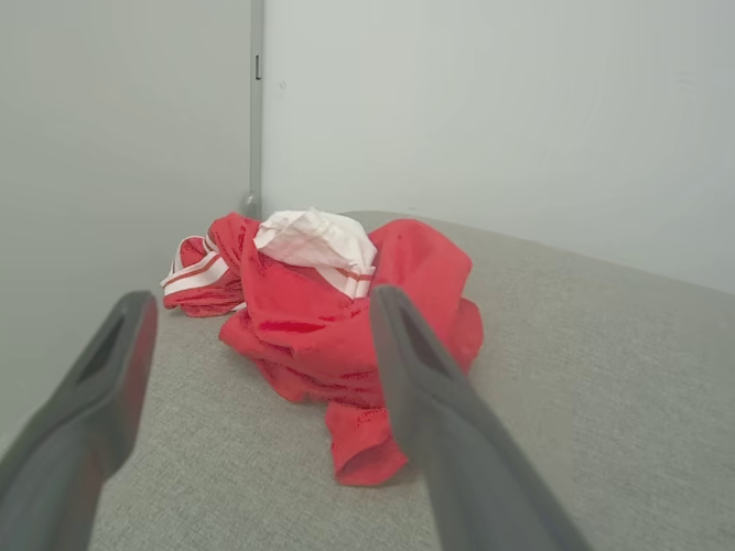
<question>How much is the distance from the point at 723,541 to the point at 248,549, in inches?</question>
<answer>8.5 in.</answer>
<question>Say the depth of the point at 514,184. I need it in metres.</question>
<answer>0.744 m.</answer>
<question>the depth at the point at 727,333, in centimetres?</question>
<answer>42.3 cm.</answer>
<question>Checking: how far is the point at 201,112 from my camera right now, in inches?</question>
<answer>28.8 in.</answer>
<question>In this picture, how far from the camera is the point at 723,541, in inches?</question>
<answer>10.3 in.</answer>
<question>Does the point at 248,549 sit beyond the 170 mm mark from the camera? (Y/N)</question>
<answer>Y.</answer>
